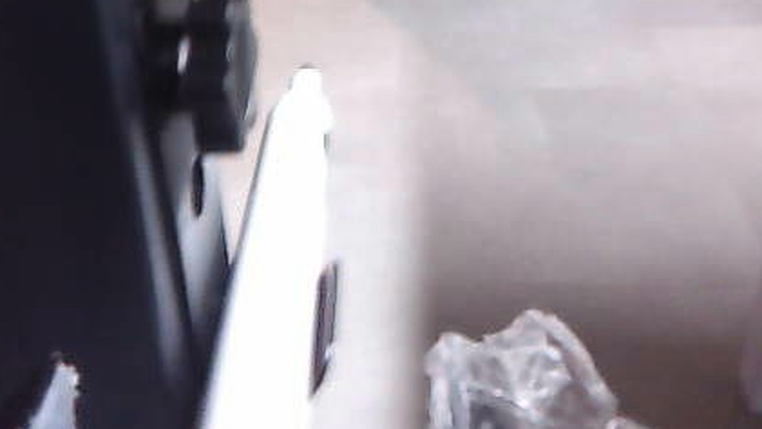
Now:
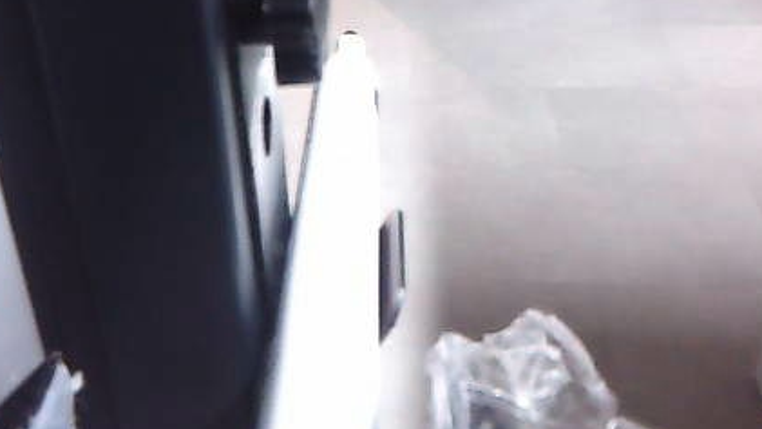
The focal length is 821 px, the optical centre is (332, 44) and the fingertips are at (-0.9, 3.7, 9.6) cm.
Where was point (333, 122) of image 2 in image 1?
[281, 165]
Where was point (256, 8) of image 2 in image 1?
[173, 85]
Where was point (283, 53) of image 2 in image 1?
[202, 126]
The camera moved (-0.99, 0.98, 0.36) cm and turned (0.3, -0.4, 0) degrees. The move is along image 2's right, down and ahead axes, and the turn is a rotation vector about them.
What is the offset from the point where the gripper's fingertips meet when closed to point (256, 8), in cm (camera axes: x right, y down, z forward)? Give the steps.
In image 1: (173, 85)
Lens distortion: small
Corrected for the turn = (173, 85) rotated by (-0.3, 0.4, 0) degrees = (179, 89)
Parallax in y = 89 - 8 = 81 px
Pixels from centre = 89 - 44 = 45 px
Depth = (focal length * move down - pixels from centre * move ahead) / parallax = (821 * 0.98 - 45 * 0.36) / 81 = (804.58 - 16.2) / 81 = 788.38 / 81 = 9.7 cm
Right of the camera = (x - centre x) * depth / focal length = (256 - 332) * 9.7 / 821 = -0.9 cm
Down from the camera = (y - centre y) * depth / focal length = (8 - 44) * 9.7 / 821 = -0.4 cm
From the fingertips = (right, down, depth) - fingertips = (-0.9, -0.4, 9.7) - (-0.9, 3.7, 9.6) = (0.0, -4.1, 0.1) cm
Would closing now pinch that exact spot? no
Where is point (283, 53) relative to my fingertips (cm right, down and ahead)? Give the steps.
In image 1: (202, 126)
Lens distortion: small
Corrected for the turn = (202, 126) rotated by (-0.3, 0.4, 0) degrees = (208, 130)
Parallax in y = 130 - 53 = 77 px
Pixels from centre = 130 - 44 = 86 px
Depth = (focal length * move down - pixels from centre * move ahead) / parallax = (821 * 0.98 - 86 * 0.36) / 77 = (804.58 - 30.96) / 77 = 773.62 / 77 = 10.0 cm
Right of the camera = (x - centre x) * depth / focal length = (283 - 332) * 10.0 / 821 = -0.6 cm
Down from the camera = (y - centre y) * depth / focal length = (53 - 44) * 10.0 / 821 = 0.1 cm
From the fingertips = (right, down, depth) - fingertips = (-0.6, 0.1, 10.0) - (-0.9, 3.7, 9.6) = (0.3, -3.6, 0.4) cm
Would closing now pinch that exact spot? no
